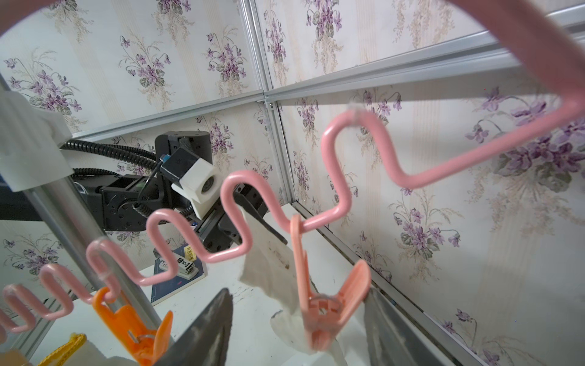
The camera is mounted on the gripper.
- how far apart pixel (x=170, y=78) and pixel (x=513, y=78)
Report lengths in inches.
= 29.0
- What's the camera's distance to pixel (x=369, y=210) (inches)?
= 18.1
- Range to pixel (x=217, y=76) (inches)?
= 25.7
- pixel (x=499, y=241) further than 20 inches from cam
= no
